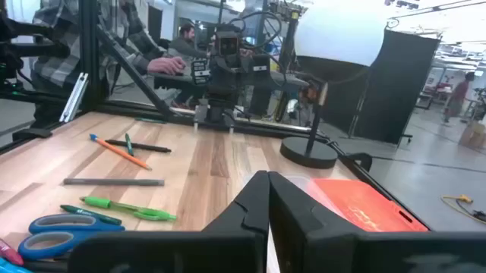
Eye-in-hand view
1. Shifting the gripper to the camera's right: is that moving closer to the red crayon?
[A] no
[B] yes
[A]
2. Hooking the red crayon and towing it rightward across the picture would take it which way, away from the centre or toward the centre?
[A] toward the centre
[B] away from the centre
[A]
